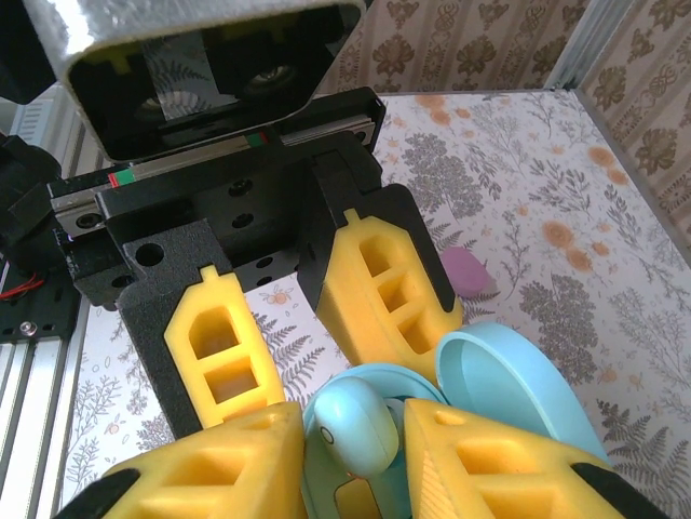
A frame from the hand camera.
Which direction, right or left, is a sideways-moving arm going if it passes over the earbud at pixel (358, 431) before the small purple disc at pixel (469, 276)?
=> right
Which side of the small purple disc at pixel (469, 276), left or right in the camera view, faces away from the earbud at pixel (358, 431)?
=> right
